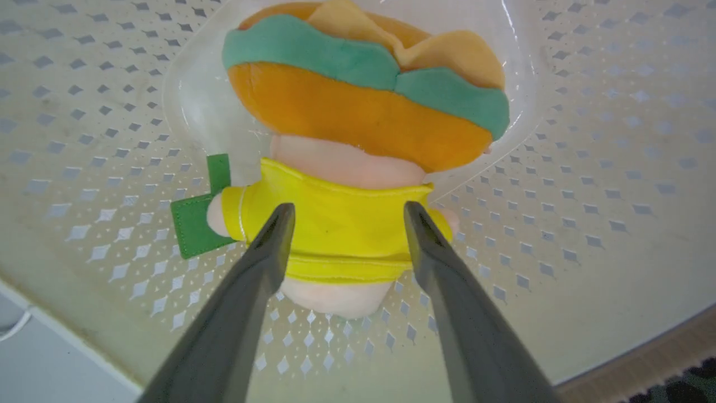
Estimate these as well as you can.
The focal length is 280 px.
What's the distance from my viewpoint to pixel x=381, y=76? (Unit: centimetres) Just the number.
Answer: 11.4
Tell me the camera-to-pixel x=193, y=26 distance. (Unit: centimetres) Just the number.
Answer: 17.3
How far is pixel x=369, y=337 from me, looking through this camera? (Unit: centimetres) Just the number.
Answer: 14.8
